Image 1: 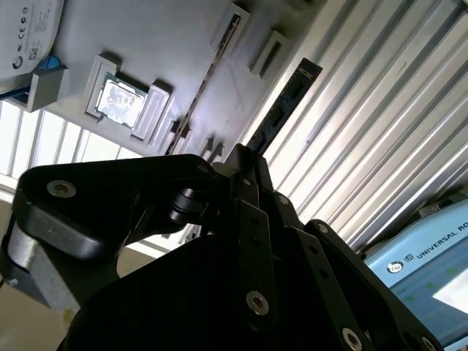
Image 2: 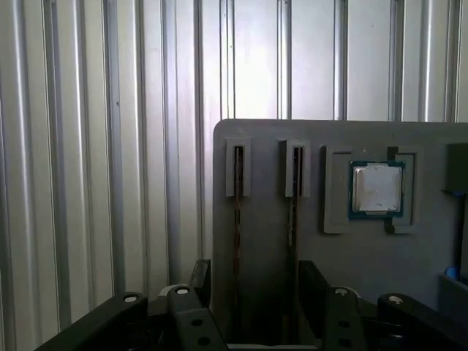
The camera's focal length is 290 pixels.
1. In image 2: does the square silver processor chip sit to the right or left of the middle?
Right.
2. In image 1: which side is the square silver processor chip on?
Left.
